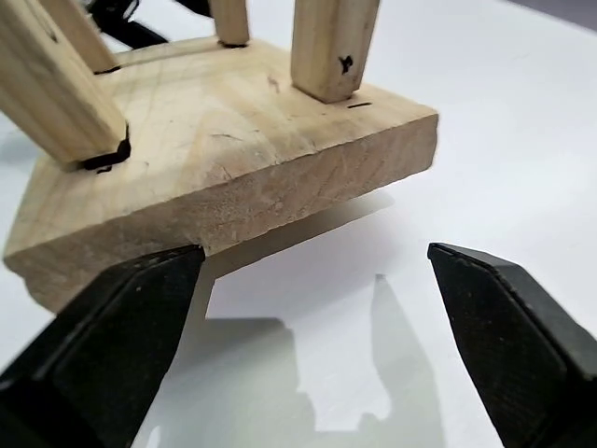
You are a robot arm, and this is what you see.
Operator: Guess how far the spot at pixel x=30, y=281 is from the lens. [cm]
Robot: About 7.7 centimeters.
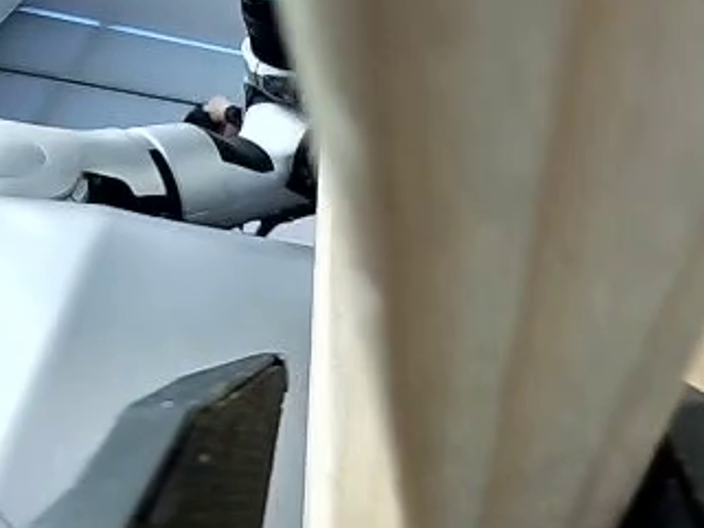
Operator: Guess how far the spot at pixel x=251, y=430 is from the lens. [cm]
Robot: About 8.2 centimeters.
